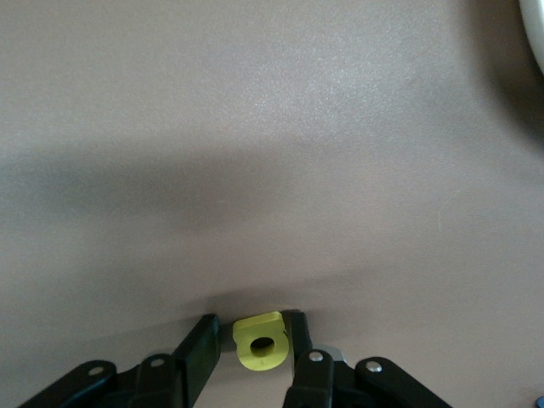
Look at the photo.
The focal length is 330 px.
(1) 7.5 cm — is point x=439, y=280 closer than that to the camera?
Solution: No.
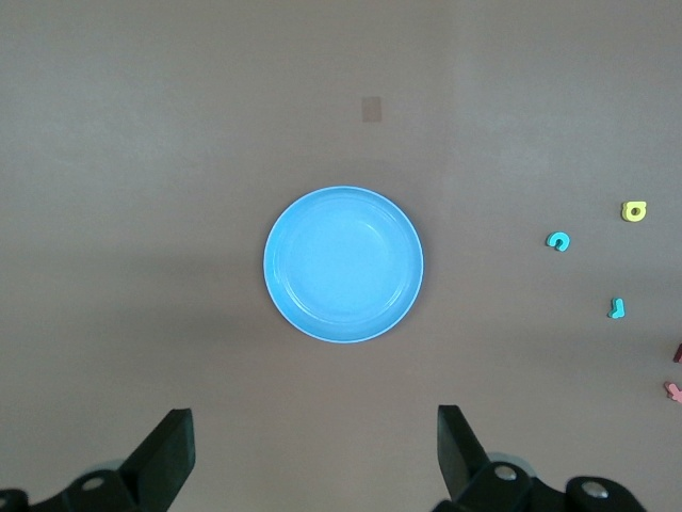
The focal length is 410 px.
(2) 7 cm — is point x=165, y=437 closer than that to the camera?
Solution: No.
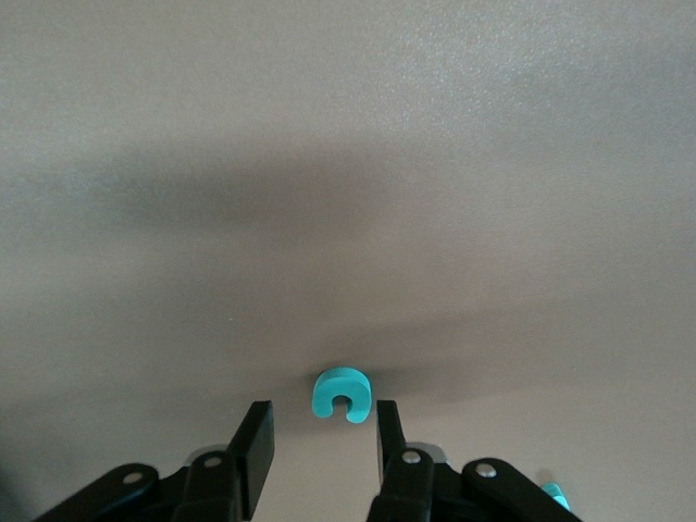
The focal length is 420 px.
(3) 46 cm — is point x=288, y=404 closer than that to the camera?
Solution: Yes.
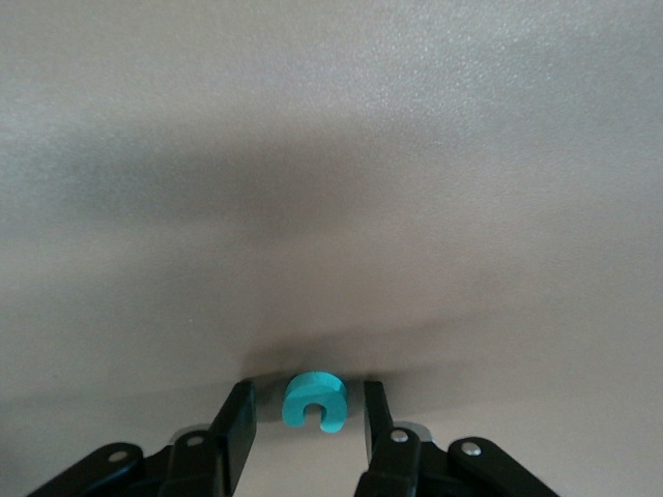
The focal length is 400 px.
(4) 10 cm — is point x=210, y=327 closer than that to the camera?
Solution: No.
